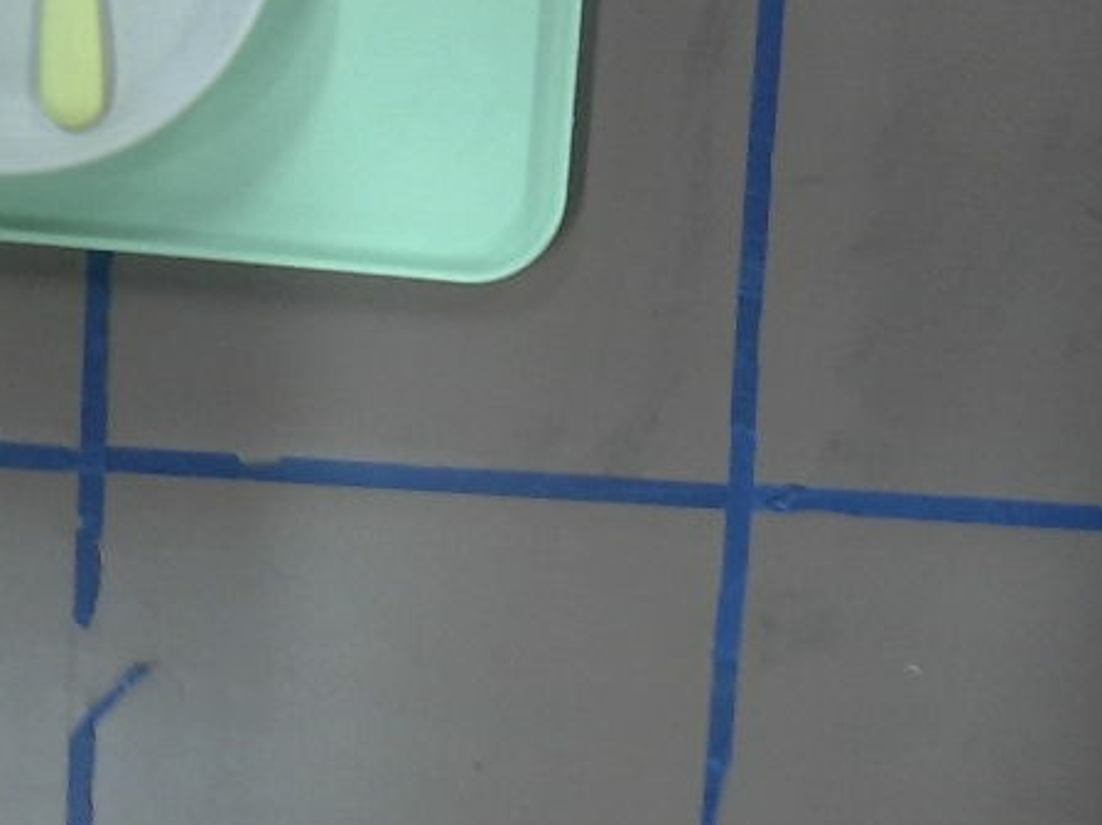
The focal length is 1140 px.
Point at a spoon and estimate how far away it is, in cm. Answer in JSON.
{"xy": [74, 62], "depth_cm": 41.1}
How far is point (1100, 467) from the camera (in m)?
0.438
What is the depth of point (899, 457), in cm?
43.6
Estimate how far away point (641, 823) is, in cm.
44.4
